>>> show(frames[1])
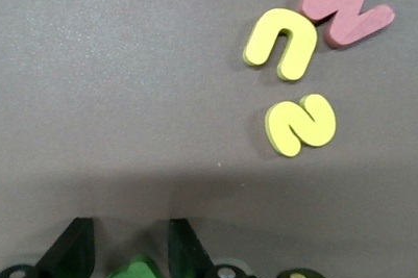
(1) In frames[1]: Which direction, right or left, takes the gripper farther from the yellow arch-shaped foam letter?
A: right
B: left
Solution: B
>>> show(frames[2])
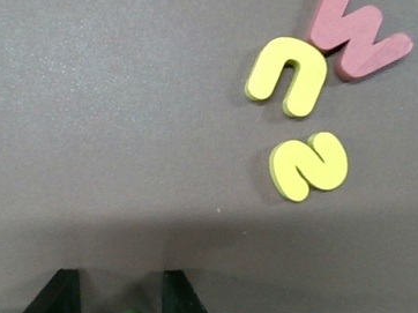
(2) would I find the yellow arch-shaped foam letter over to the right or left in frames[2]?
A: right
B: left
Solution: A
